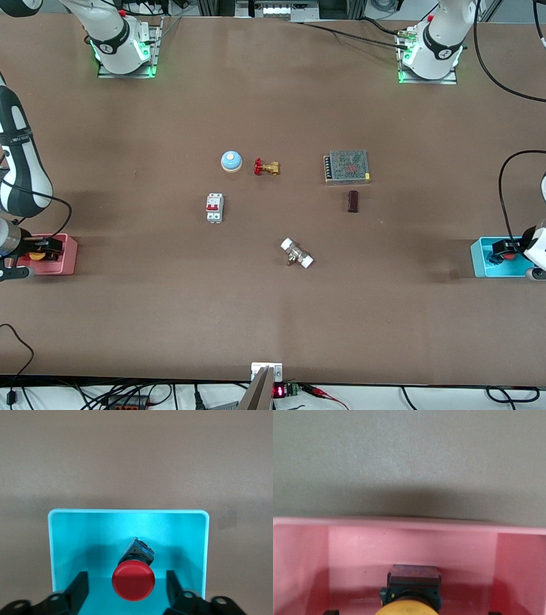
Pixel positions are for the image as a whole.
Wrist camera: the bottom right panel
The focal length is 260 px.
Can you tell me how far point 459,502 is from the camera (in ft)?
0.619

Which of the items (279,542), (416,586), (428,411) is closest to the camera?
(279,542)

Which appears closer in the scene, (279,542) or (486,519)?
(279,542)

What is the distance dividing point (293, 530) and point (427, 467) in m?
0.097

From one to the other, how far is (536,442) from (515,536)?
7.5cm

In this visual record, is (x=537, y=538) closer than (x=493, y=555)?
Yes

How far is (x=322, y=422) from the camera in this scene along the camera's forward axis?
184mm

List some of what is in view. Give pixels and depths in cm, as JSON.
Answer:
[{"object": "pink tray", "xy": [412, 534], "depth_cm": 18.9}]

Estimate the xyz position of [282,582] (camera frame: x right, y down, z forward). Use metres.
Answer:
(-0.062, 0.035, 0.130)

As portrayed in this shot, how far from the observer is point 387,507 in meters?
0.190

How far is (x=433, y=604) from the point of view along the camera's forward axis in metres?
0.142

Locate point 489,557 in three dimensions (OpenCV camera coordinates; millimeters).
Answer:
(62, 35, 192)

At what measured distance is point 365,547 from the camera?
19.0 centimetres

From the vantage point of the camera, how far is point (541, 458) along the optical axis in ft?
0.608

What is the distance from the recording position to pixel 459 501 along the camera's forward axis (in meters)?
0.189

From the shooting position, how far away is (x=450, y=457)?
0.185 meters

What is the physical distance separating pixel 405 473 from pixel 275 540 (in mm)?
96

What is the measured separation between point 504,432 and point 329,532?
0.145m
